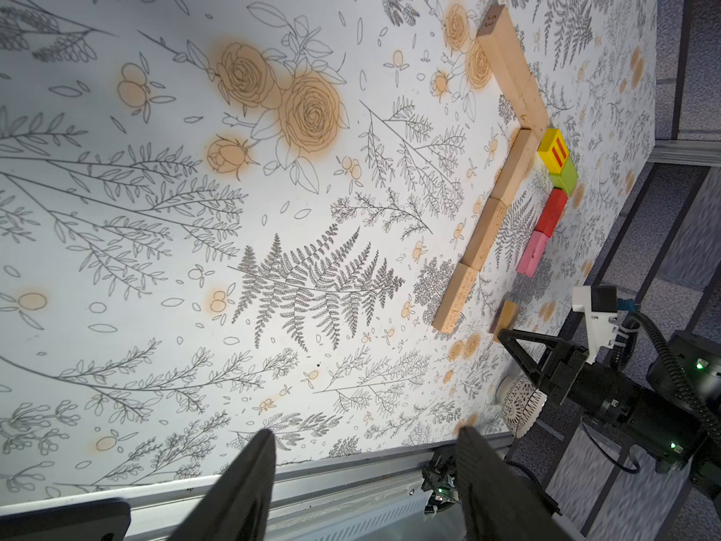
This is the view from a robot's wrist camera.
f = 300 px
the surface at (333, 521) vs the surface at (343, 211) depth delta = 131 millimeters
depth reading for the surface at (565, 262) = 570 millimeters
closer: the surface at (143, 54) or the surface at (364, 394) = the surface at (143, 54)
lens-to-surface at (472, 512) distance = 83 millimeters
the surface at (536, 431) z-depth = 742 millimeters
